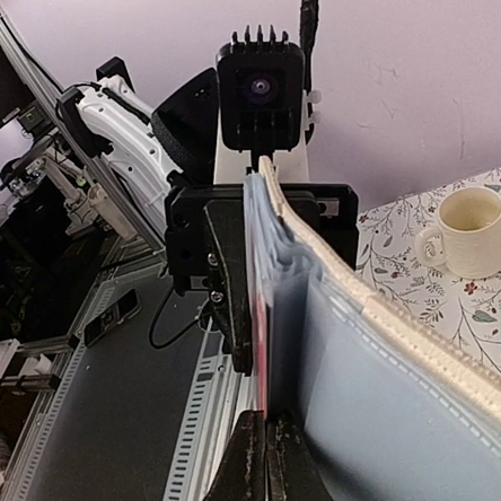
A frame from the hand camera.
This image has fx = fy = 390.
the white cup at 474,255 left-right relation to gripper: right
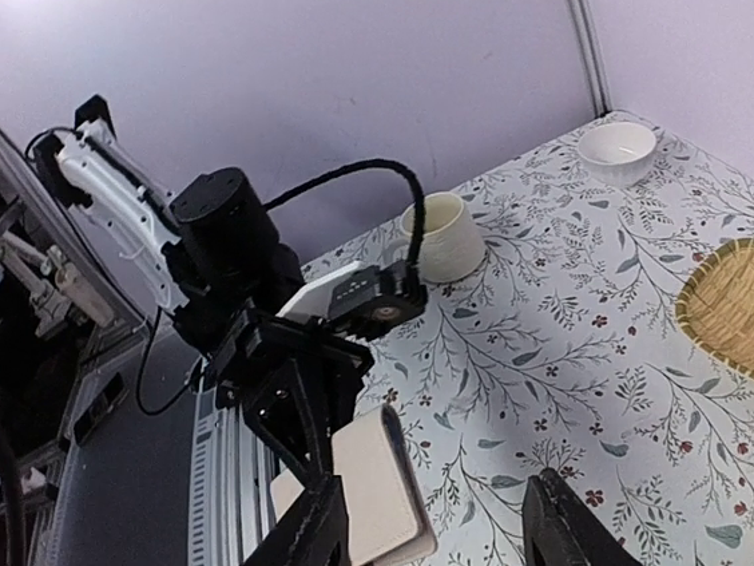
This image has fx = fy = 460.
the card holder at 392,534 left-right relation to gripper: left
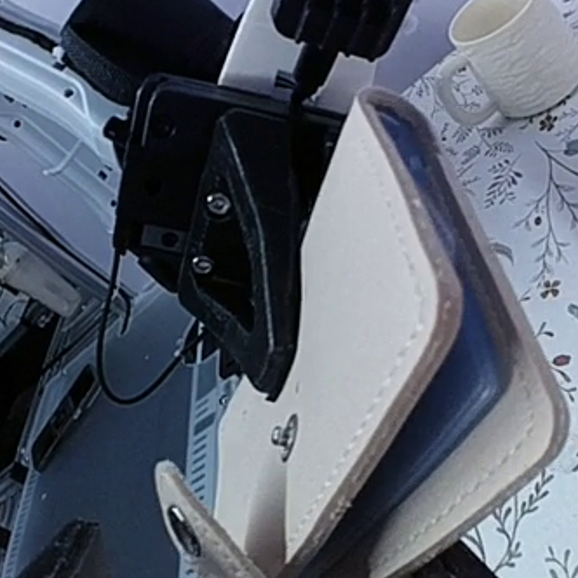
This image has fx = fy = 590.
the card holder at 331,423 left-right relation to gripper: right
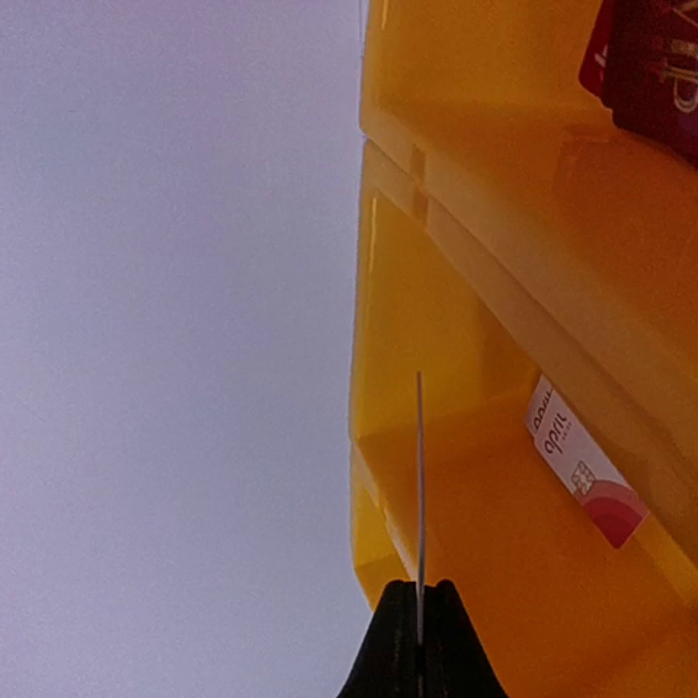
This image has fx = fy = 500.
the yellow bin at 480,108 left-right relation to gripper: right
